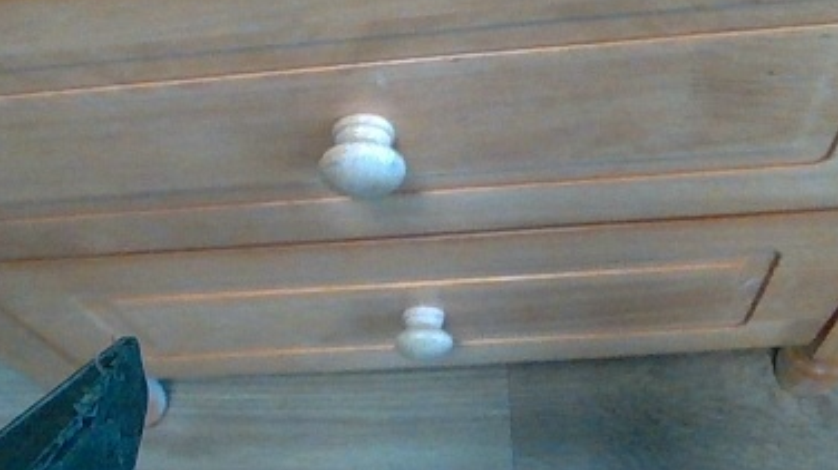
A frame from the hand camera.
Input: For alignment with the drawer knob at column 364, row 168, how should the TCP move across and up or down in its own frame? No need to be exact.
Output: left 2 centimetres, then down 6 centimetres
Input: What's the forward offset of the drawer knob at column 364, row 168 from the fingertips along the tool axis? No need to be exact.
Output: 14 centimetres
